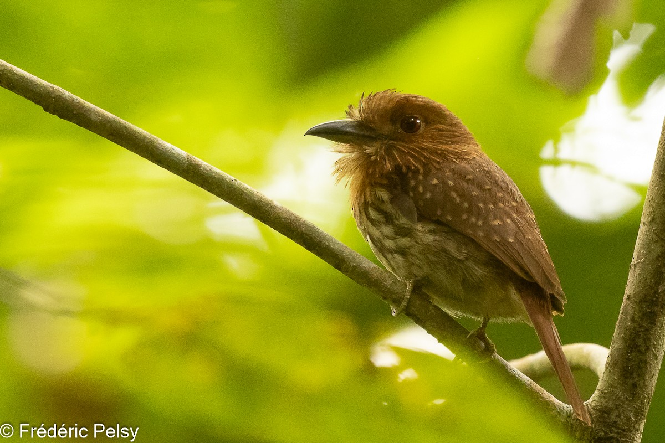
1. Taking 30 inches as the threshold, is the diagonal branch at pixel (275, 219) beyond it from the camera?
No
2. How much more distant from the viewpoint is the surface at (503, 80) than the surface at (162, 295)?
Approximately 4.7 inches
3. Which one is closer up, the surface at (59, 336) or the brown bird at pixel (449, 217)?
The surface at (59, 336)
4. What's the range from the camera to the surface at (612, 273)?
Approximately 17.6 inches
